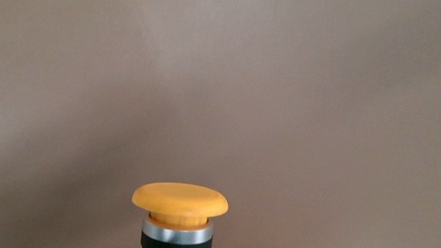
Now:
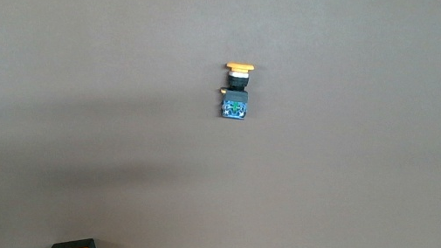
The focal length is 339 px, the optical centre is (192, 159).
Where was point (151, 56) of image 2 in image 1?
[219, 26]
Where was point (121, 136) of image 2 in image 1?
[217, 136]
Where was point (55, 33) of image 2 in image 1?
[98, 47]
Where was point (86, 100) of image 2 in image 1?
[161, 111]
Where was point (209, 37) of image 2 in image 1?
out of view
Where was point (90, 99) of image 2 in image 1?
[166, 107]
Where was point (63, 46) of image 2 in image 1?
[112, 59]
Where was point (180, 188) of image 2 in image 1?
[303, 167]
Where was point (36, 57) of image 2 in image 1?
[86, 85]
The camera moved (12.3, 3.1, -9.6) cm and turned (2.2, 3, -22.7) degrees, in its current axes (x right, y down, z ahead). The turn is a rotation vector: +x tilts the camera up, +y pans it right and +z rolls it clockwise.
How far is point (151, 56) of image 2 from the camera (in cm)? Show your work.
In image 1: (219, 26)
Lens distortion: small
Corrected for the turn = (219, 26) rotated by (-2.2, -3, 22.7) degrees = (247, 58)
Shift in x = 247 - 151 = 96 px
Pixels from centre = 247 - 192 = 55 px
Depth = (focal length * move right - pixels from centre * move ahead) / shift = (339 * 12.3 - 55 * (-9.6)) / 96 = (4169.7 - (-528)) / 96 = 4697.7 / 96 = 48.9 cm
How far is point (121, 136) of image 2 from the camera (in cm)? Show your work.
In image 1: (217, 136)
Lens distortion: small
Corrected for the turn = (217, 136) rotated by (-2.2, -3, 22.7) degrees = (204, 157)
Shift in x = 204 - 121 = 83 px
Pixels from centre = 204 - 192 = 12 px
Depth = (focal length * move right - pixels from centre * move ahead) / shift = (339 * 12.3 - 12 * (-9.6)) / 83 = (4169.7 - (-115.2)) / 83 = 4284.9 / 83 = 51.6 cm
